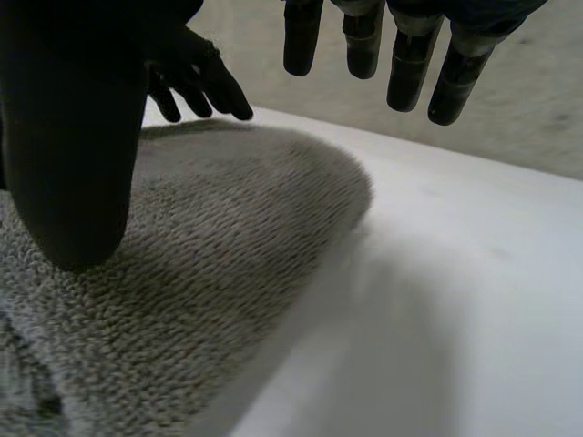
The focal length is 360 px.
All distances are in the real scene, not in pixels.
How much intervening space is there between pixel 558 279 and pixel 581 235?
0.336 ft

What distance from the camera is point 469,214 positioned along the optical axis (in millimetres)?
387

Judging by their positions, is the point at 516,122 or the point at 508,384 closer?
the point at 508,384

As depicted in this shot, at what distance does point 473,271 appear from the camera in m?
0.30

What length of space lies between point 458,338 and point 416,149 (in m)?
0.40

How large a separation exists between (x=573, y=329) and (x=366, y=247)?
16.0 centimetres

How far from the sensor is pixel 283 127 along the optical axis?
646mm

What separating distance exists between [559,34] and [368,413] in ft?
1.78

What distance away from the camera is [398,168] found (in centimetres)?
49.1

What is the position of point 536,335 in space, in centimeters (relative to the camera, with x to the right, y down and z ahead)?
(17.4, 8.4, 25.0)

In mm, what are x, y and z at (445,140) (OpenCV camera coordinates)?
(259, -123, 587)

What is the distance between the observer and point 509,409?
20.1 centimetres

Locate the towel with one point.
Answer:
[210,264]

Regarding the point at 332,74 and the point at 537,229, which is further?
the point at 332,74

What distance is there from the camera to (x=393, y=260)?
30.8 centimetres

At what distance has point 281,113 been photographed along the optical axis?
738mm

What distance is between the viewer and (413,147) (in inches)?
23.20

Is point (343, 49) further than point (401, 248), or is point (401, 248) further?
point (343, 49)
